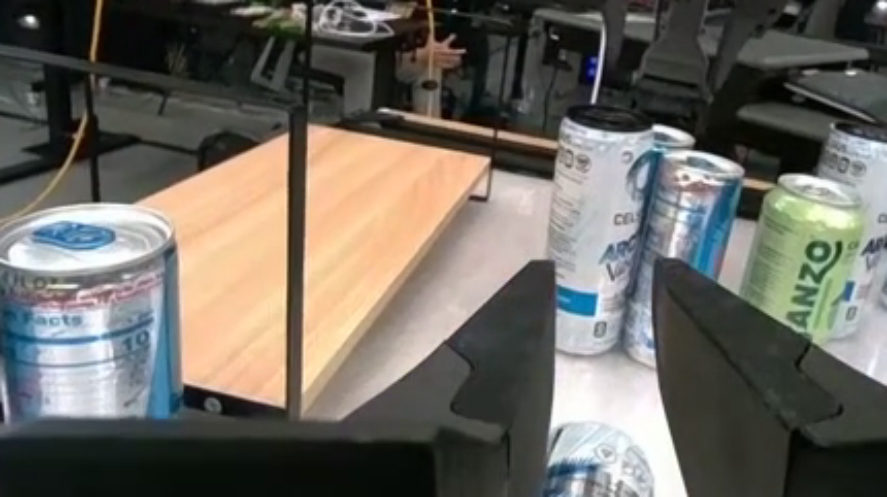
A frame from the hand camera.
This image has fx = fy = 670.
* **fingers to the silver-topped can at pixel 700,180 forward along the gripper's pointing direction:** 27.2cm
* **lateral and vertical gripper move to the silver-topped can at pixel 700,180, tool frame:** 8.5cm right and 8.5cm down
